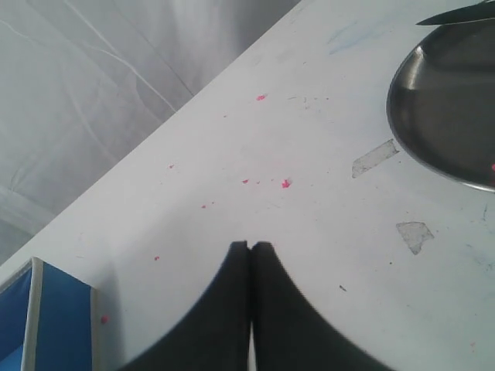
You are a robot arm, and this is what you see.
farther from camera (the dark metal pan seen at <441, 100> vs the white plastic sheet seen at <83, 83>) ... the white plastic sheet
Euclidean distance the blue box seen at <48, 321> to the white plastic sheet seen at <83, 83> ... 16.7 inches
